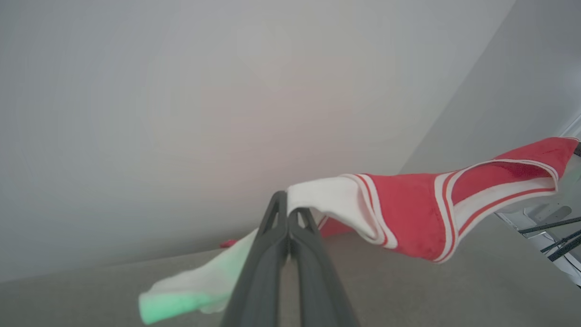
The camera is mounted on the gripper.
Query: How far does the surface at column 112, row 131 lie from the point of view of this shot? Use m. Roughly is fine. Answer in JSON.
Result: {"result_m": 0.33}
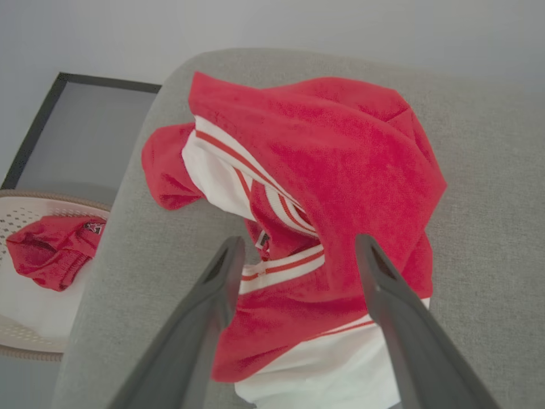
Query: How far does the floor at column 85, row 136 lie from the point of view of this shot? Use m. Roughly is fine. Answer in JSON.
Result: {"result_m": 0.74}
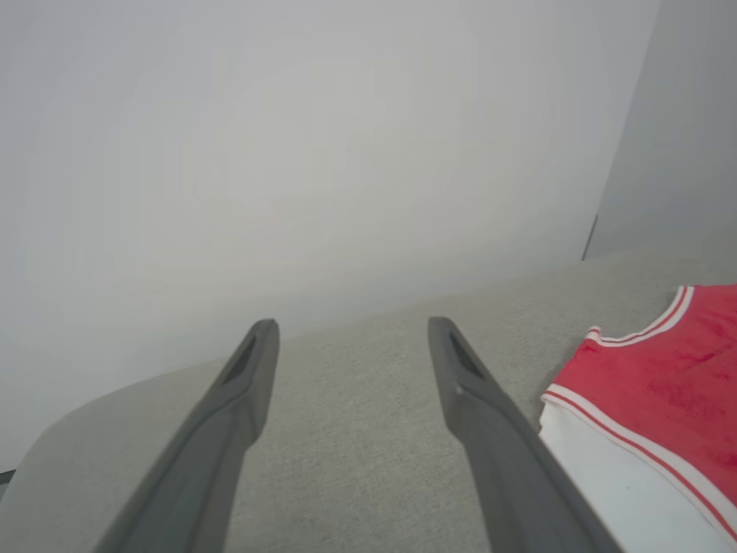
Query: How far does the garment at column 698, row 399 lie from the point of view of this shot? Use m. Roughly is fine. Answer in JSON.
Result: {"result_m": 0.30}
